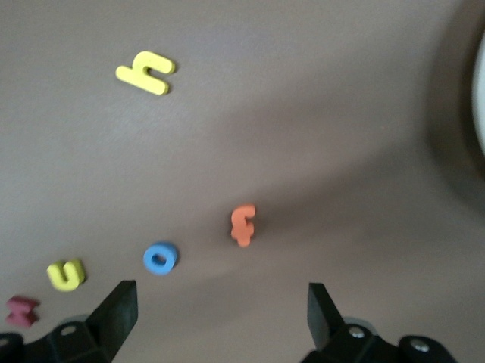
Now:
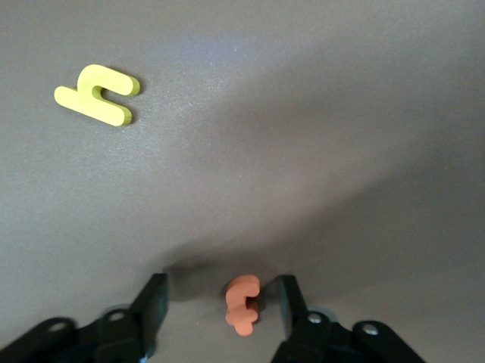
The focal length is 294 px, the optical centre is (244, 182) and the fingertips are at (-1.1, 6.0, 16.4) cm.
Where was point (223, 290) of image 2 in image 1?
[230, 213]
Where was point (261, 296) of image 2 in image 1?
[255, 217]
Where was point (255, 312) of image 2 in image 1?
[252, 229]
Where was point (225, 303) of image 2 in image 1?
[231, 223]
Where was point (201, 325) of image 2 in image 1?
[213, 240]
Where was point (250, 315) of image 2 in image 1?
[248, 231]
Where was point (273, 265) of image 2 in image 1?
[265, 197]
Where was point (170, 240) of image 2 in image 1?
[192, 177]
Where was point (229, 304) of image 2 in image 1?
[234, 223]
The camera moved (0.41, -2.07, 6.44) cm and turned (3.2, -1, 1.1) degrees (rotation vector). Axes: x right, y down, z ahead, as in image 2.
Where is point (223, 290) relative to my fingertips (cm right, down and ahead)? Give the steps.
Match in image 1: (230, 213)
Lens distortion: small
With the camera's turn undone = (230, 213) rotated by (-3.2, 1, -1.1) degrees = (236, 230)
Shift in y = 230 − 290 = -60 px
Pixels from centre = 230 − 182 = 48 px
Depth = (focal length × move down − pixels from centre × move ahead) / shift = (294 × (-2.07) − 48 × 6.44) / (-60) = (-608.58 − 309.12) / (-60) = -917.7 / (-60) = 15.3 cm
Right of the camera = (x − centre x) × depth / focal length = (223 − 244) × 15.3 / 294 = -1.1 cm
Down from the camera = (y − centre y) × depth / focal length = (290 − 182) × 15.3 / 294 = 5.6 cm
From the fingertips = (right, down, depth) − fingertips = (-1.1, 5.6, 15.3) − (-1.1, 6.0, 16.4) = (0.0, -0.4, -1.1) cm
Between the fingers? yes
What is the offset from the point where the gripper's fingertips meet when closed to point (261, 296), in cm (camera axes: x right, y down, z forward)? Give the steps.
Match in image 1: (255, 217)
Lens distortion: small
With the camera's turn undone = (255, 217) rotated by (-3.2, 1, -1.1) degrees = (261, 234)
Shift in y = 234 − 296 = -62 px
Pixels from centre = 234 − 182 = 52 px
Depth = (focal length × move down − pixels from centre × move ahead) / shift = (294 × (-2.07) − 52 × 6.44) / (-62) = (-608.58 − 334.88) / (-62) = -943.46 / (-62) = 15.2 cm
Right of the camera = (x − centre x) × depth / focal length = (261 − 244) × 15.2 / 294 = 0.9 cm
Down from the camera = (y − centre y) × depth / focal length = (296 − 182) × 15.2 / 294 = 5.9 cm
From the fingertips = (right, down, depth) − fingertips = (0.9, 5.9, 15.2) − (-1.1, 6.0, 16.4) = (2.0, -0.1, -1.2) cm
Between the fingers? yes
